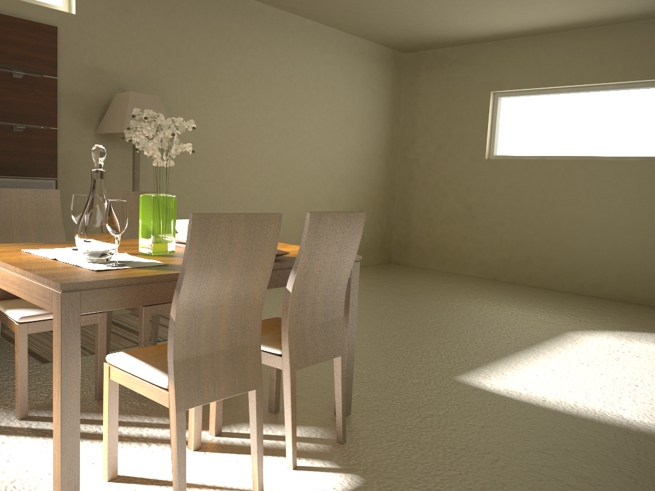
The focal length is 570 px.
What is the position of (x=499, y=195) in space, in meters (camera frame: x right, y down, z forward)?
(2.17, -0.62, 7.14)

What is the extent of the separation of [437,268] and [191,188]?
3.68 meters

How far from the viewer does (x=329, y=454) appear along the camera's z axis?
237cm

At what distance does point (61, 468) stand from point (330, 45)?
607 cm

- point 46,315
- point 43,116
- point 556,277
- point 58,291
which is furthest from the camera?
point 556,277

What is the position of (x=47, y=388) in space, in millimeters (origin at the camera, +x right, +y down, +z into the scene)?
(-1445, 736, 2922)

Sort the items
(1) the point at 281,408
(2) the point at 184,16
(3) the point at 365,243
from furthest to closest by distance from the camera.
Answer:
(3) the point at 365,243
(2) the point at 184,16
(1) the point at 281,408

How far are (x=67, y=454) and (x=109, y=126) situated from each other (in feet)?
11.5

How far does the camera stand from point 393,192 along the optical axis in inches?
322

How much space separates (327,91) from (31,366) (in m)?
4.81

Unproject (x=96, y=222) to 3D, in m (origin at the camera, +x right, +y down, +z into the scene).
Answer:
(-0.82, -0.08, 2.02)

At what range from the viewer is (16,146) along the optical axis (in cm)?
442

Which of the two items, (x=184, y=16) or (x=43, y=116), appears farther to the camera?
(x=184, y=16)

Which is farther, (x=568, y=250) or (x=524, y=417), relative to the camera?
(x=568, y=250)

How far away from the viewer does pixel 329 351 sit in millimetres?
2385

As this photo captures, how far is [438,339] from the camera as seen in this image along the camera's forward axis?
4.26 meters

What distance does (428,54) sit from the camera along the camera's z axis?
774 cm

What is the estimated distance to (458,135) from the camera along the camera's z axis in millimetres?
7486

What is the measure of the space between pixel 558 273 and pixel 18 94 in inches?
228

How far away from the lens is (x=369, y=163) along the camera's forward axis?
770 centimetres

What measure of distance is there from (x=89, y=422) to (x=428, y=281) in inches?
194

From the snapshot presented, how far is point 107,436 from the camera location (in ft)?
6.74

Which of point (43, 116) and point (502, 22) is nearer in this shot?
point (43, 116)
